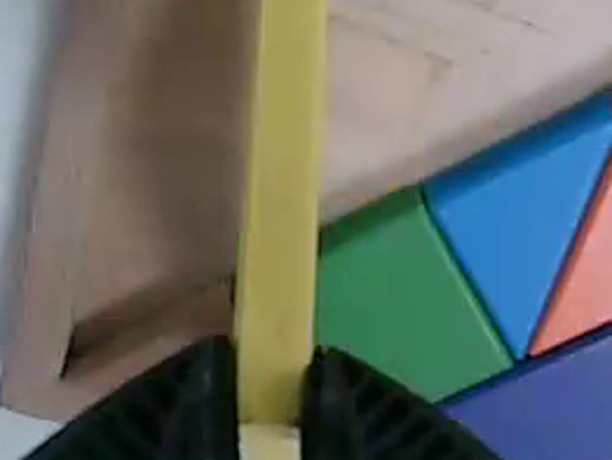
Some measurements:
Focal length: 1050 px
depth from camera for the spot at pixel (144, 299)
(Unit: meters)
0.184 meters

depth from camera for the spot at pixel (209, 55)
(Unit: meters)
0.164 meters

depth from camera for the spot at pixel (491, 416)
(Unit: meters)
0.182 meters

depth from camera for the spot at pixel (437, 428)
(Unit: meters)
0.110 meters

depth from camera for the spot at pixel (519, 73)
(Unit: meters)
0.164 meters

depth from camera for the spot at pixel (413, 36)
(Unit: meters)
0.162 meters

